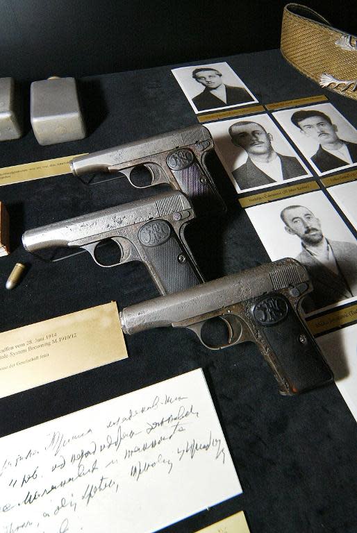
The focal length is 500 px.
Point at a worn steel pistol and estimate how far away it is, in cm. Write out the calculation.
Pixel: (247, 318)
Opposite edges: (124, 308), (316, 343)
Span in the image = √((316 − 124)² + (343 − 308)²) = 195 px
Actual span ≈ 13.6 cm
Distance = focal length × actual span ÷ span in the image = 500 × 13.6 ÷ 195 = 34.9 cm
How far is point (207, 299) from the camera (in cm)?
34.3
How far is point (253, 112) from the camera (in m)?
0.53
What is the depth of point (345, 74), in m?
0.52
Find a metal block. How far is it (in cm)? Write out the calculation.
Pixel: (56, 111)
Opposite edges: (50, 78), (62, 141)
Span in the image = √((62 − 50)² + (141 − 78)²) = 64 px
Actual span ≈ 6.3 cm
Distance = focal length × actual span ÷ span in the image = 500 × 6.3 ÷ 64 = 49.2 cm
